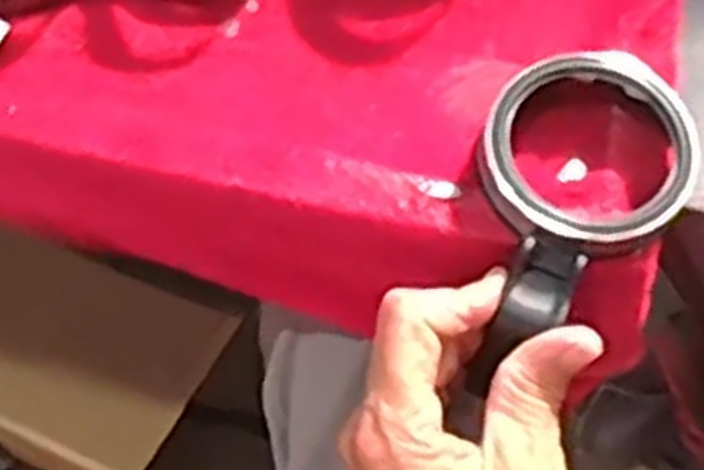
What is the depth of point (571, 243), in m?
0.368
